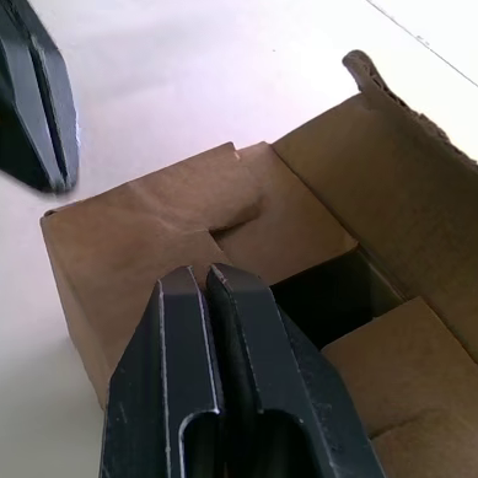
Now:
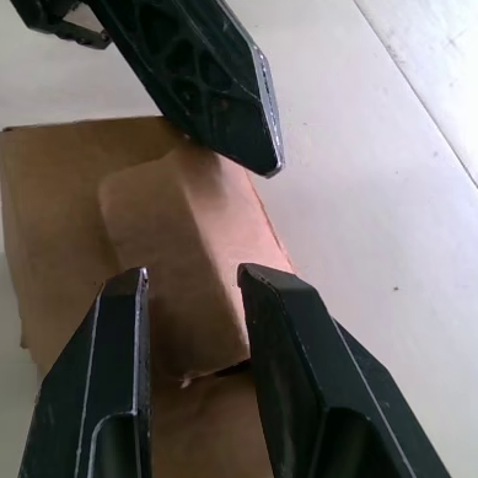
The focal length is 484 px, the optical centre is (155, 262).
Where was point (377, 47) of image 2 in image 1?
[402, 39]
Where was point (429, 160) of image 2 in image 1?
out of view
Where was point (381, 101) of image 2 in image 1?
[423, 91]
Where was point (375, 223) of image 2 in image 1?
hidden
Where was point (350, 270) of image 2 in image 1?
hidden
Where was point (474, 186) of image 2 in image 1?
out of view
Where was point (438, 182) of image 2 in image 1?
out of view
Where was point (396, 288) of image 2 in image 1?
out of view
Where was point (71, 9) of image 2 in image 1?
moved
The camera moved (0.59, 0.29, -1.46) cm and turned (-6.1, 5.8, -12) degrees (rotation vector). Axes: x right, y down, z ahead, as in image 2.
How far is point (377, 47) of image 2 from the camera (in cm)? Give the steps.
Match in image 1: (402, 39)
Lens distortion: small
Without the rotation = (402, 39) rotated by (6.1, -5.8, 12) degrees = (399, 39)
Shift in x = 399 - 377 = 22 px
Pixels from centre = 399 - 155 = 244 px
Depth = (focal length * move right - pixels from centre * move ahead) / shift = (484 * 0.59 - 244 * (-1.46)) / 22 = (285.56 - (-356.24)) / 22 = 641.8 / 22 = 29.2 cm
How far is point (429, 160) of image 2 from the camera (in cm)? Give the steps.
Match in image 1: out of view, so can't triangulate
Depth: about 25.0 cm
